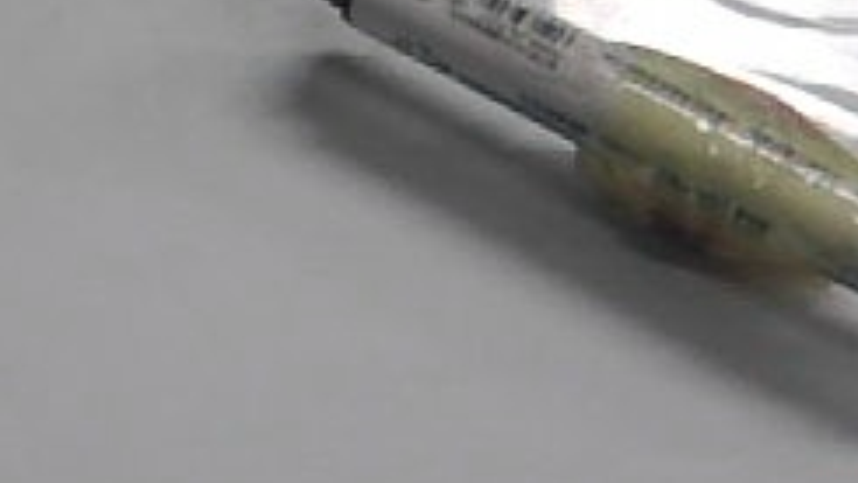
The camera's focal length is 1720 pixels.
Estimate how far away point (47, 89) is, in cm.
28.7
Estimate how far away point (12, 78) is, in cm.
28.8
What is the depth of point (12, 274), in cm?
27.4
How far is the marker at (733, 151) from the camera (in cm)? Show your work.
Real size ≈ 2.7 cm
Endpoints: (687, 249), (762, 91)
Apparent size = √((762 − 687)² + (249 − 91)²) = 175 px
Distance = focal length × real size / apparent size = 1720 × 2.7 / 175 = 26.5 cm
